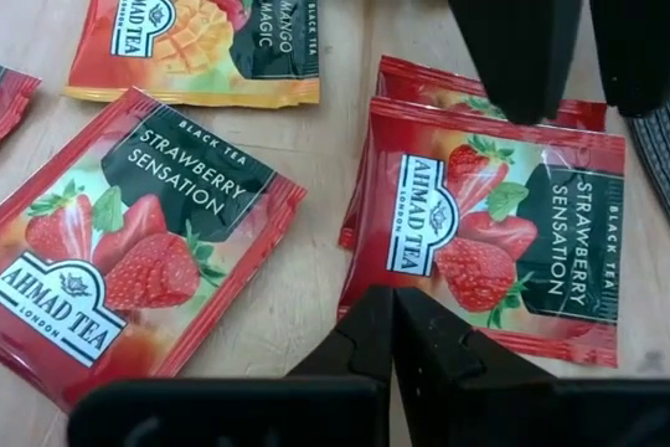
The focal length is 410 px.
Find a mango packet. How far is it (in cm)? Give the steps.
Position in the image: (194, 50)
Edge pixels: (76, 54), (318, 54)
Size in pixels = 318 − 76 = 242 px
Real size ≈ 7.0 cm
Distance from the camera = focal length × real size ÷ size in pixels = 410 × 7.0 ÷ 242 = 11.9 cm
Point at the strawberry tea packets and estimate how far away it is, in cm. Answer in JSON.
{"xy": [485, 224], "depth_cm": 11.1}
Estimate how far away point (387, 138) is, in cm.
11.7
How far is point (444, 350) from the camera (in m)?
0.07
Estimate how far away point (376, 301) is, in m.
0.09
